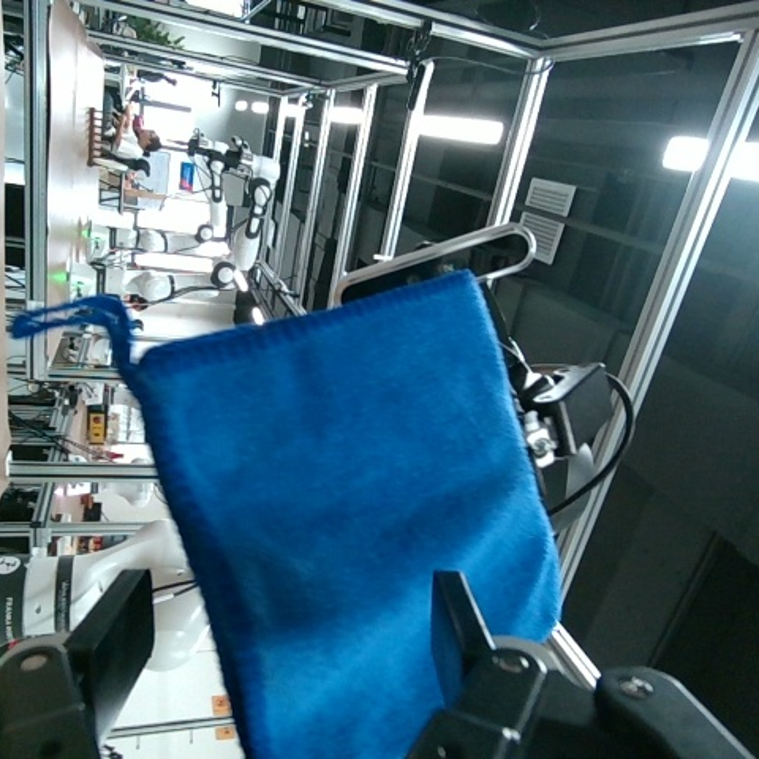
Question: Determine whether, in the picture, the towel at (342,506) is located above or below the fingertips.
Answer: In the picture, the towel at (342,506) is above the fingertips.

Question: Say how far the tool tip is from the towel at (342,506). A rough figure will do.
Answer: I estimate 0.03 m.

